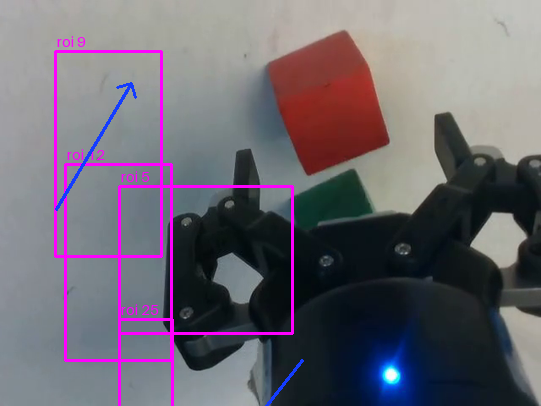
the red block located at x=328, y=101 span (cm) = 7
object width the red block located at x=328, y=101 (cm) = 5
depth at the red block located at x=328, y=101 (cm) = 26
